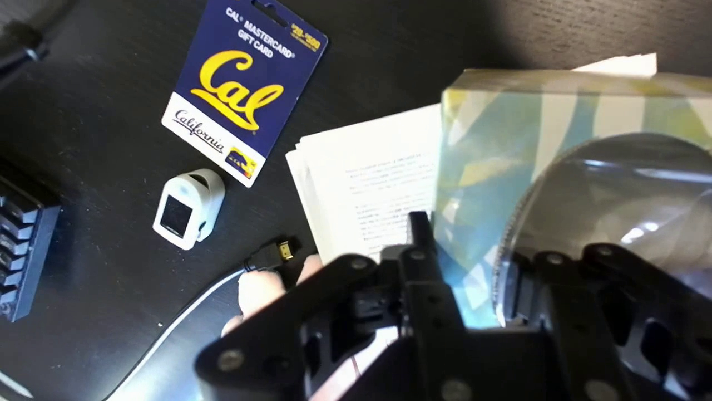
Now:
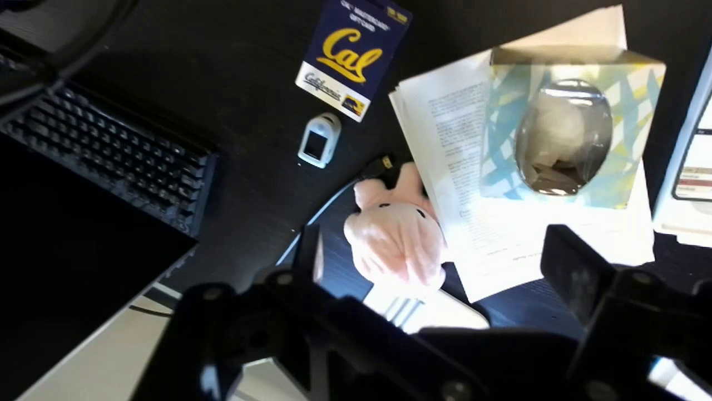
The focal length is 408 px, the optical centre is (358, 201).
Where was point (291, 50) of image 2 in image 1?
[157, 75]
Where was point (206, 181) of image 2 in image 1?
[38, 245]
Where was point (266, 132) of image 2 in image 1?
[124, 185]
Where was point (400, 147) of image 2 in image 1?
[304, 231]
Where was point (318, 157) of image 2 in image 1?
[179, 233]
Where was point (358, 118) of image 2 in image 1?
[248, 182]
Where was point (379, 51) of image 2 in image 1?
[279, 88]
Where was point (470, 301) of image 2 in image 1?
out of view
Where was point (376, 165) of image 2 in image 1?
[269, 253]
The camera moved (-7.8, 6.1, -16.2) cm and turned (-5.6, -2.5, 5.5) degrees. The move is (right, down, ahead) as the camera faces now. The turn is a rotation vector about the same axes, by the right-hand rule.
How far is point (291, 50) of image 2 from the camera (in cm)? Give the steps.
In image 1: (157, 75)
Lens distortion: small
Corrected for the turn = (157, 75) rotated by (5.6, 2.5, -5.5) degrees = (159, 53)
Parallax in x = 159 − 291 = -132 px
Pixels from centre = 159 − 358 = -199 px
Depth = (focal length × move right − pixels from centre × move ahead) ÷ parallax = (408 × (-7.8) − (-199) × (-16.2)) ÷ (-132) = (-3182.4 − 3223.8) ÷ (-132) = -6406.2 ÷ (-132) = 48.5 cm
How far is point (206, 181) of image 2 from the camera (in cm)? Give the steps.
In image 1: (38, 245)
Lens distortion: small
Corrected for the turn = (38, 245) rotated by (5.6, 2.5, -5.5) degrees = (72, 233)
Parallax in x = 72 − 206 = -134 px
Pixels from centre = 72 − 358 = -286 px
Depth = (focal length × move right − pixels from centre × move ahead) ÷ parallax = (408 × (-7.8) − (-286) × (-16.2)) ÷ (-134) = (-3182.4 − 4633.2) ÷ (-134) = -7815.6 ÷ (-134) = 58.3 cm
